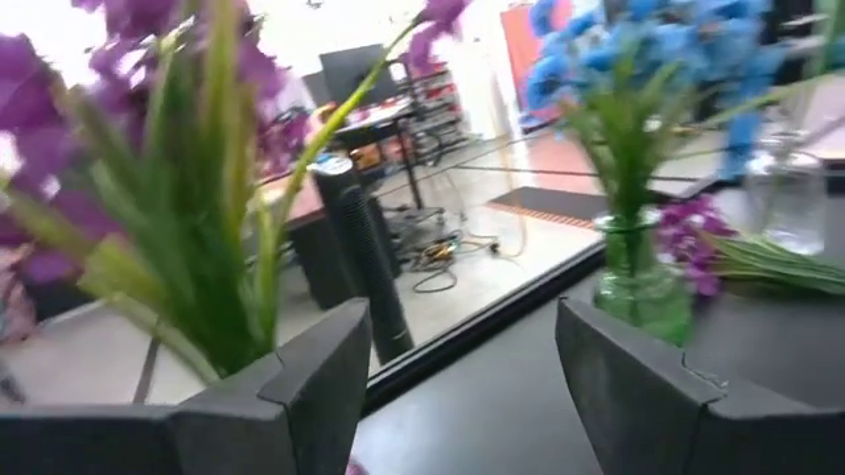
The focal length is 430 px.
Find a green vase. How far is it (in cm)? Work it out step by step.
Pixel: (643, 296)
Endpoints: (600, 277), (679, 277)
Size in the image = 679 - 600 = 79 px
True size ≈ 6.0 cm
Distance = focal length × true size / size in the image = 430 × 6.0 / 79 = 32.7 cm
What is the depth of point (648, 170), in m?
0.308
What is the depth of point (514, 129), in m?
5.794
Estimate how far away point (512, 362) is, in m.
0.425
